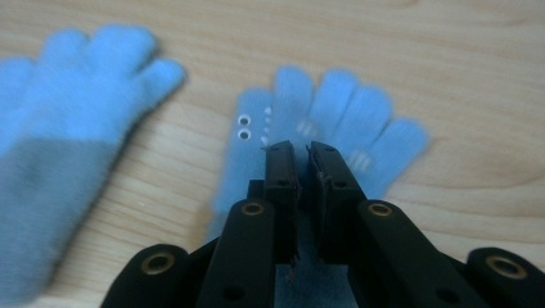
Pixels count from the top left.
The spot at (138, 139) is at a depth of 13 centimetres.
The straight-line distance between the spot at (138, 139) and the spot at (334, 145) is 9 centimetres.
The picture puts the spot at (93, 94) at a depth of 12 centimetres.
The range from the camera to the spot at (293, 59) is 15 centimetres.
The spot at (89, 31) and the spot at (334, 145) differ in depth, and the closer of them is the spot at (334, 145).
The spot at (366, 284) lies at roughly 7 centimetres from the camera.
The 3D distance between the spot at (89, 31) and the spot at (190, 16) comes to 6 centimetres.
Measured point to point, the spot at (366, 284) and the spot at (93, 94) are 13 centimetres apart.
